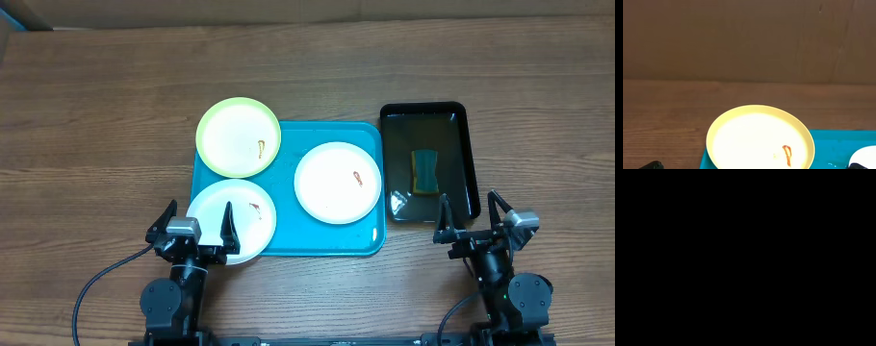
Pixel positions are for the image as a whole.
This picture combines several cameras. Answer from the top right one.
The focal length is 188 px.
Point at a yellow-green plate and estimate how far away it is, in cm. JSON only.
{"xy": [760, 146], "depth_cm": 34.1}
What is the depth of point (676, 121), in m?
0.41
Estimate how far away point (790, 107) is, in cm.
49.2
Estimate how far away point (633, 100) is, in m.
0.47
